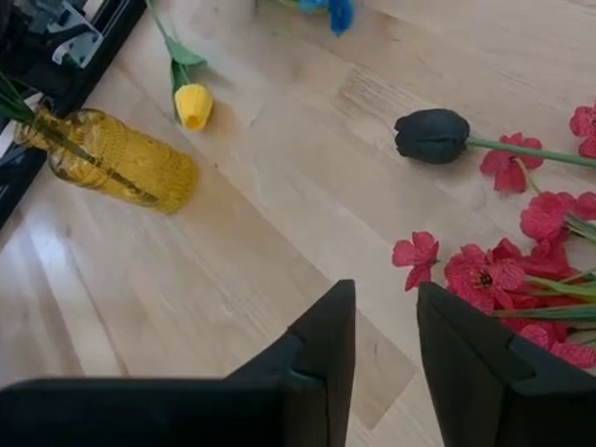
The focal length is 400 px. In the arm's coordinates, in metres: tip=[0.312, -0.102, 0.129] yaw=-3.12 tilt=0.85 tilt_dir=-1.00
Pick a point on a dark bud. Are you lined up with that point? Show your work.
Dark bud: pixel (431, 137)
Spot straight below the gripper: (497, 329)
Offset right in the image ≈ -0.021 m
Offset up in the image ≈ 0.110 m
Image right, in the arm's axes = (cos(yaw), sin(yaw)) = (cos(-3.12), sin(-3.12)) = (-1.000, -0.022)
Image up, in the arm's axes = (-sin(yaw), cos(yaw)) = (0.022, -1.000)
Move = offset right × image right + offset up × image up = -0.021 × (-1.000, -0.022) + 0.110 × (0.022, -1.000) = (0.023, -0.110) m
Goal = tip + move = (0.312, -0.102) + (0.023, -0.110) = (0.335, -0.212) m
Distance to move = √(0.023² + (-0.110)²) = 0.112 m
Lined up (within 0.02 m)? 0.112 ≥ 0.02, so no
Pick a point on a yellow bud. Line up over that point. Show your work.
Yellow bud: pixel (191, 98)
Spot straight below the gripper: (497, 329)
Offset right in the image ≈ -0.242 m
Offset up in the image ≈ 0.215 m
Image right, in the arm's axes = (cos(yaw), sin(yaw)) = (cos(-3.12), sin(-3.12)) = (-1.000, -0.022)
Image up, in the arm's axes = (-sin(yaw), cos(yaw)) = (0.022, -1.000)
Move = offset right × image right + offset up × image up = -0.242 × (-1.000, -0.022) + 0.215 × (0.022, -1.000) = (0.247, -0.210) m
Goal = tip + move = (0.312, -0.102) + (0.247, -0.210) = (0.559, -0.312) m
Distance to move = √(0.247² + (-0.210)²) = 0.324 m
Lined up already (within 0.02 m)? 0.324 ≥ 0.02, so no
